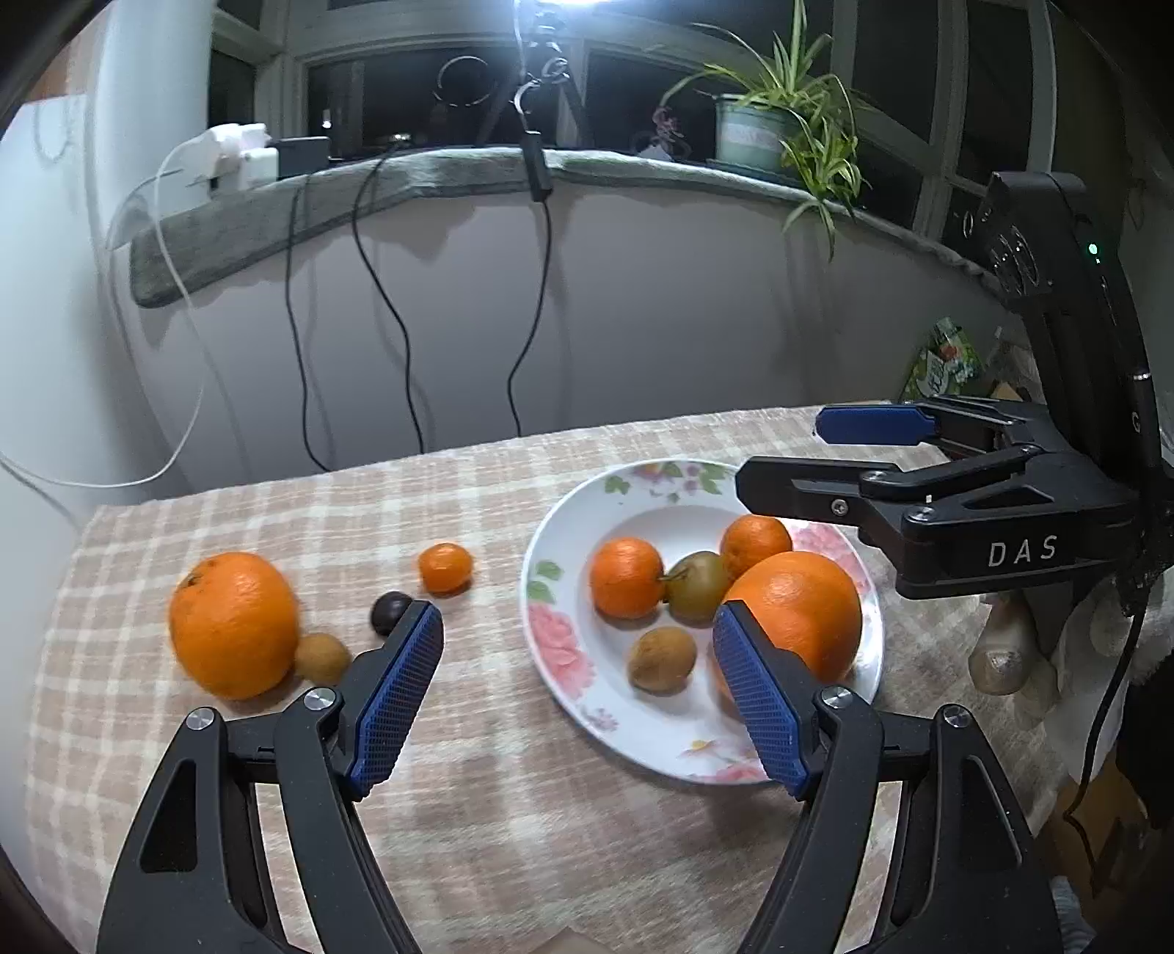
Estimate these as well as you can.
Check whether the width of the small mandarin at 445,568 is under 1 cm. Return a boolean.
false

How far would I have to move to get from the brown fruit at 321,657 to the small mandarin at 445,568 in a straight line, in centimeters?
7.5 cm

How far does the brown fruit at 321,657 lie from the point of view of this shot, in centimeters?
16.6 cm

